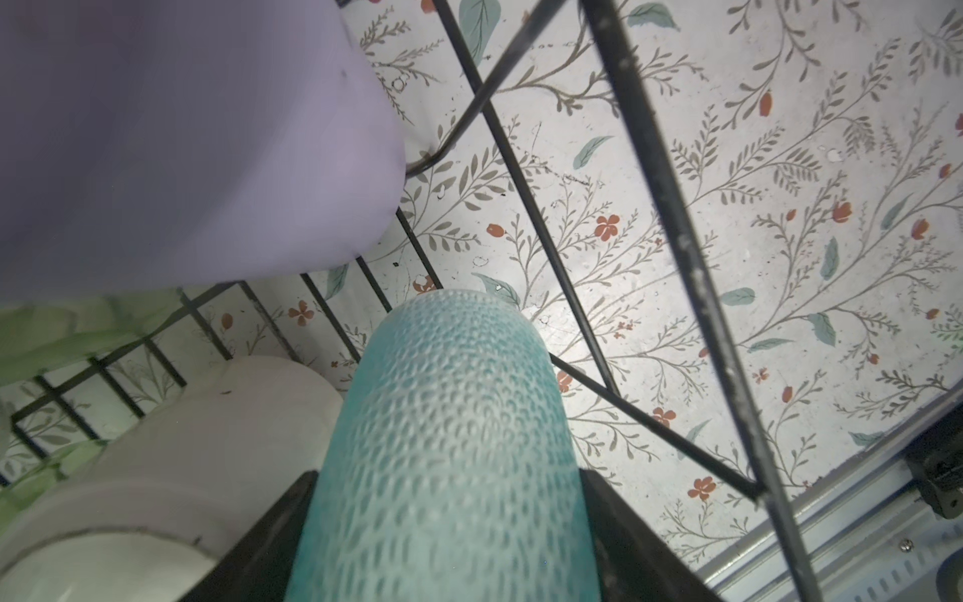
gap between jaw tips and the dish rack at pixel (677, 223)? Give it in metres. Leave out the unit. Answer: 0.083
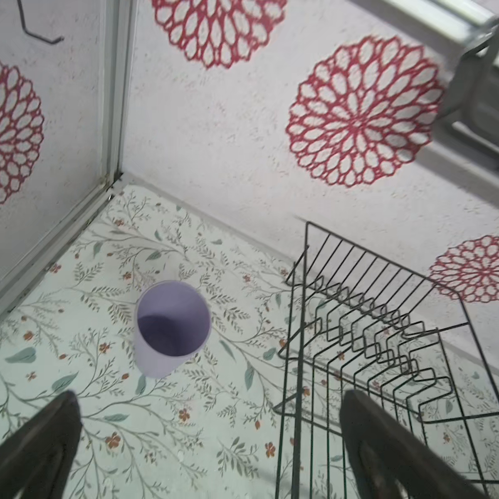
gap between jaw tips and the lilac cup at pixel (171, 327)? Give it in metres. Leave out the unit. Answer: 0.322
